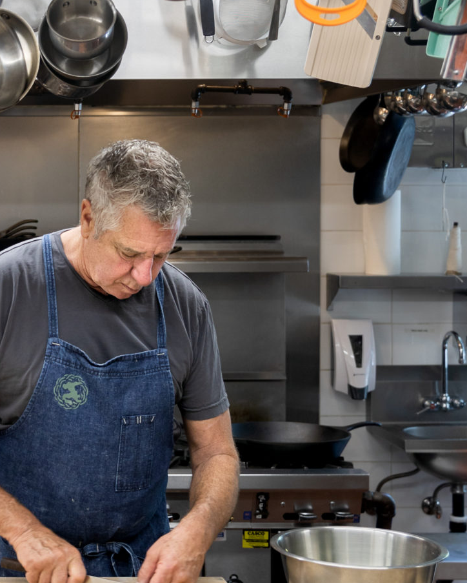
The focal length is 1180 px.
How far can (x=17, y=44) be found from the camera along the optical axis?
278 cm

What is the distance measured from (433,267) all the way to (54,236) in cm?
251

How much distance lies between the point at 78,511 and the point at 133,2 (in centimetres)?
172

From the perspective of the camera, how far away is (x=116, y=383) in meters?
2.51

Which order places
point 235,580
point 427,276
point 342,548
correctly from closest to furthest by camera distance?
1. point 342,548
2. point 235,580
3. point 427,276

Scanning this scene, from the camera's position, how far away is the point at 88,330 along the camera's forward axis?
249cm

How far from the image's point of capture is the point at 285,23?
3.72 metres

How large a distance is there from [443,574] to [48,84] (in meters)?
2.18

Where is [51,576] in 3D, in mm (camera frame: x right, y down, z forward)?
(-330, 509, 2184)

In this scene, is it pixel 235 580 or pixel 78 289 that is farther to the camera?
pixel 235 580

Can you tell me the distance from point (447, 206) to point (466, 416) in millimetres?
826

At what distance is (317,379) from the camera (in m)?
4.66

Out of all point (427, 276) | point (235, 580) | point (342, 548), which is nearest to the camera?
point (342, 548)

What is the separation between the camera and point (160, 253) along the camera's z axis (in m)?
2.36

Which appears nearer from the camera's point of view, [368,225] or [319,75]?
[319,75]

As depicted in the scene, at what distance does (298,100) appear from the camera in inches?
170

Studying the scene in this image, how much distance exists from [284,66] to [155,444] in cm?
160

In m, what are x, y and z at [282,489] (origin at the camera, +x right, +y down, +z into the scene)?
(0.15, 0.61, 3.83)

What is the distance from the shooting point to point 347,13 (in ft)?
7.31

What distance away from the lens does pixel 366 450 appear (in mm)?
4731

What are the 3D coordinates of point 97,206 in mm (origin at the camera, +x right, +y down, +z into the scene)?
(-273, -169, 2358)

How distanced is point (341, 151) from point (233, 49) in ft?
3.18

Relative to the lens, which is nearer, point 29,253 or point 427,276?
point 29,253
